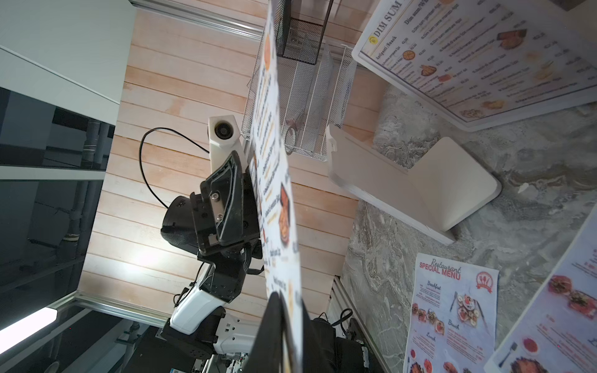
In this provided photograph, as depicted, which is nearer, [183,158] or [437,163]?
[437,163]

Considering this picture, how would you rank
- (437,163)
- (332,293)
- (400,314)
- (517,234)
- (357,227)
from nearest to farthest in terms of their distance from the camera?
(517,234) → (437,163) → (400,314) → (357,227) → (332,293)

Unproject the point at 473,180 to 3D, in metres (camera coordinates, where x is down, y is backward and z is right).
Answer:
(-0.005, -0.297, 0.267)

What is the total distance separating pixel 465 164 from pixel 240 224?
1.128 ft

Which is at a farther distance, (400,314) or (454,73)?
(400,314)

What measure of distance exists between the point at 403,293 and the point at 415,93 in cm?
33.9

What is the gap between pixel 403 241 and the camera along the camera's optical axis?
0.438 metres

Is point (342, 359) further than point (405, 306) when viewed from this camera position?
Yes

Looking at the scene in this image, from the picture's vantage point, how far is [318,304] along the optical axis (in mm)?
779

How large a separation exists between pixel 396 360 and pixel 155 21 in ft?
3.868

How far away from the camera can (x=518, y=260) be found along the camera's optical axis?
23.2cm

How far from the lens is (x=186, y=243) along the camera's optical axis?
0.291 metres

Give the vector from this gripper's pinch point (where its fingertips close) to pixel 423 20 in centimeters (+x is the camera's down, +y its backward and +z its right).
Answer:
(-21.0, -12.2, 14.3)

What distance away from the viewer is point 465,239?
302 mm

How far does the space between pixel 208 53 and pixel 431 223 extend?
0.853 m

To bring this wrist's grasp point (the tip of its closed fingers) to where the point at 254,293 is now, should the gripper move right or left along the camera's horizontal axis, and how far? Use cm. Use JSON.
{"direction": "left", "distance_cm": 12.0}

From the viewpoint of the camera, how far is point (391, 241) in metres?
0.482

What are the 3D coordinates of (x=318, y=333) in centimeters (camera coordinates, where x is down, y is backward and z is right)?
(4.5, -6.8, 1.1)

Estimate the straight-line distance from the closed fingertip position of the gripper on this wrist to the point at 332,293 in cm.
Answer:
75.5

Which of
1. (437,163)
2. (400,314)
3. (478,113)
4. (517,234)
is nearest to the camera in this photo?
(517,234)

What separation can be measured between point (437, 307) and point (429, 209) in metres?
0.142

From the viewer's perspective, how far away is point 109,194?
2.549ft

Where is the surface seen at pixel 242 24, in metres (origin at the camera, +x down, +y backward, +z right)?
(-0.535, -0.747, -0.156)

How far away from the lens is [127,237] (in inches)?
30.57

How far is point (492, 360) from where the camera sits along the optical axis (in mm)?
236

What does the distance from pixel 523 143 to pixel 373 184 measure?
0.572ft

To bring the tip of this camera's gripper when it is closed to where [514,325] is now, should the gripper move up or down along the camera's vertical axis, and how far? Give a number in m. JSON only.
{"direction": "down", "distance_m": 0.091}
